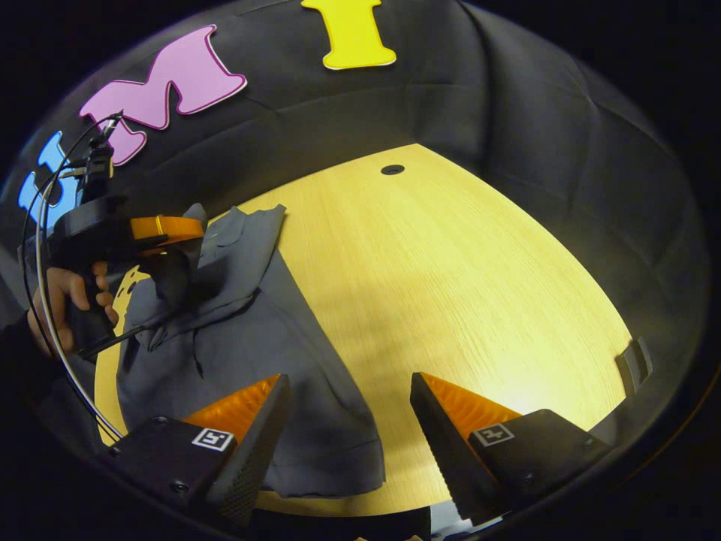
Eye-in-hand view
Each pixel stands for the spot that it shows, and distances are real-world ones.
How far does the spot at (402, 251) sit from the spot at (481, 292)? 127mm
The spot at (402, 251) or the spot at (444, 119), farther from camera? The spot at (444, 119)
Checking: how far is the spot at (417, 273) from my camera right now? 298mm
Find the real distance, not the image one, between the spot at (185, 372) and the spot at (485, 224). 519mm
